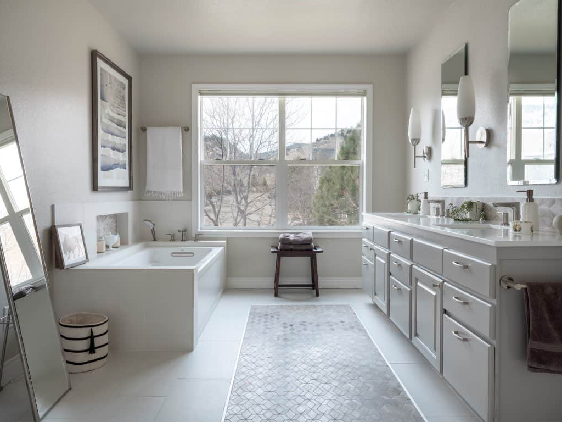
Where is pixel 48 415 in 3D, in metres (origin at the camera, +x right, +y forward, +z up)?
(-1.10, 1.85, -0.96)

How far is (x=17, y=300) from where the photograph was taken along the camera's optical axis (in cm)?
187

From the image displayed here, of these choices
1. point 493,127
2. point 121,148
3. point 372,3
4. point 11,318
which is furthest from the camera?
point 121,148

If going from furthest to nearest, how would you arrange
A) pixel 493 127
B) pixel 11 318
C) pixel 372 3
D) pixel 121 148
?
pixel 121 148, pixel 372 3, pixel 493 127, pixel 11 318

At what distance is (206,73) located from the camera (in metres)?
4.23

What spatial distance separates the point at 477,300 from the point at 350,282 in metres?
2.62

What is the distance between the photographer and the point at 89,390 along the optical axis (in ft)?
6.88

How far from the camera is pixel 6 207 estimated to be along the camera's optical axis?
6.32 ft

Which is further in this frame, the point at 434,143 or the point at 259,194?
the point at 259,194

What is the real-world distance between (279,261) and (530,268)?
8.56 ft

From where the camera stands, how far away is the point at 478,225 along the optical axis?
2373mm

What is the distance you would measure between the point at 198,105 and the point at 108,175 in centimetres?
131

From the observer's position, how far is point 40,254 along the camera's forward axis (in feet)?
6.99

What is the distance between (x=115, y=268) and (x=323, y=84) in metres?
2.84

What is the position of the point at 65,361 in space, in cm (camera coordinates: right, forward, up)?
(-117, 213, -81)

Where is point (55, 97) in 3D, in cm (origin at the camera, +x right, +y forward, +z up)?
(-151, 263, 76)

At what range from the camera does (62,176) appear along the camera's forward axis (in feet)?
8.94

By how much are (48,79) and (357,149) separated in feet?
9.81

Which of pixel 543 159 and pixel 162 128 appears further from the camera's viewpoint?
pixel 162 128

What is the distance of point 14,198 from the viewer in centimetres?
200

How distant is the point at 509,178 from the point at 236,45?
2818 millimetres

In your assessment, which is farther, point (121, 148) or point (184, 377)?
point (121, 148)

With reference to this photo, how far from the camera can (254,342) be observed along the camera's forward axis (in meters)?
2.76
